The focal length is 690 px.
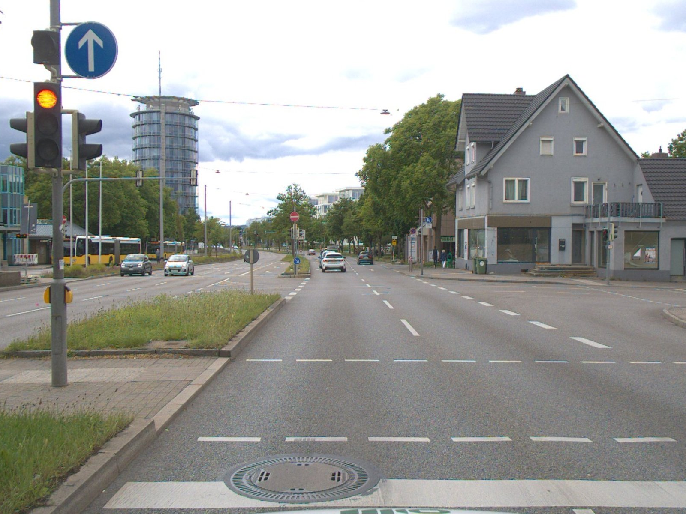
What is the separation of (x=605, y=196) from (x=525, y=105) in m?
8.77

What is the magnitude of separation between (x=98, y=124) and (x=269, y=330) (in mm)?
6551

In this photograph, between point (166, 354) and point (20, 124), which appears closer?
point (20, 124)

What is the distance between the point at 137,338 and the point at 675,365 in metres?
7.71

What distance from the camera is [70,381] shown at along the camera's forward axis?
25.4ft

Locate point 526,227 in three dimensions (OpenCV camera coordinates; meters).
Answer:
(11.67, -1.79, 43.81)

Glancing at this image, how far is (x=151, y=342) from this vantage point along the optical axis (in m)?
10.3

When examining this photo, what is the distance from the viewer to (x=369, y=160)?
62558mm

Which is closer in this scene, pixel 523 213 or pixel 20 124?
pixel 20 124

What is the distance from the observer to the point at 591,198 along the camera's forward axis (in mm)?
43692

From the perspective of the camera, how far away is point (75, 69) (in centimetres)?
759

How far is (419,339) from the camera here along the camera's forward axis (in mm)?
12343

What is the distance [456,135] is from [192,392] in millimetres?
53189

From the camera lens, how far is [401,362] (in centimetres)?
975

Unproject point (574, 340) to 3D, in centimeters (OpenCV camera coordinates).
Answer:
(422, 145, 1252)

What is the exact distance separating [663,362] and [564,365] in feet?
5.36

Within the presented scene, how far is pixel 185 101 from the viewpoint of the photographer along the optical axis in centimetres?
3857

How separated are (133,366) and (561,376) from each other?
5.49 meters

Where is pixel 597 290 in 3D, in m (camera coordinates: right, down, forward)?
(11.70, 1.46, 31.60)

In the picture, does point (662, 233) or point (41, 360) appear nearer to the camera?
point (41, 360)

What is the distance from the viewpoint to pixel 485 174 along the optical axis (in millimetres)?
44382

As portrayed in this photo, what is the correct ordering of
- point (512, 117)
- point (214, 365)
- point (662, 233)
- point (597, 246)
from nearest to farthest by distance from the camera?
point (214, 365) < point (662, 233) < point (597, 246) < point (512, 117)

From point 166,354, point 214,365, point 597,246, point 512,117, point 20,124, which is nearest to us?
point 20,124
